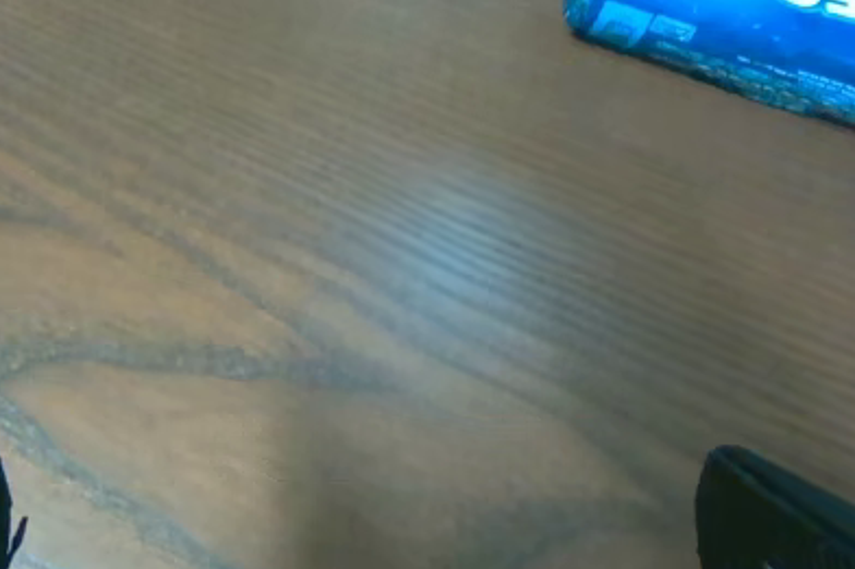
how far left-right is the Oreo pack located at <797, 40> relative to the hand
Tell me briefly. Close to 152 millimeters right.
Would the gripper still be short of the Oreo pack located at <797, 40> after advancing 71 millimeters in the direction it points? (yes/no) yes
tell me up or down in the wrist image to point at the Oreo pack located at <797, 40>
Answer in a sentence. Camera frame says up.
